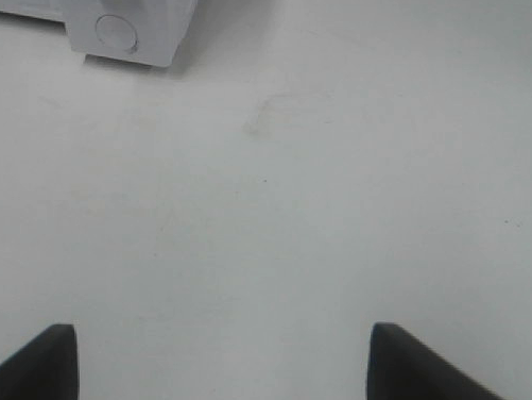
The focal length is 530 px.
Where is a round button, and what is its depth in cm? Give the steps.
Location: (116, 32)
Endpoints: (95, 26), (137, 38)
Size in the image = sqrt((137 - 95)**2 + (38 - 26)**2) = 44 px
True size ~ 3.6 cm
Depth = focal length * true size / size in the image = 530 * 3.6 / 44 = 43.4 cm
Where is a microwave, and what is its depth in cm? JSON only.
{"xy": [137, 25], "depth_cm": 43.9}
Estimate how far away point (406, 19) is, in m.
0.547
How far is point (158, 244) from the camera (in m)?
0.404
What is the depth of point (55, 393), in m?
0.101
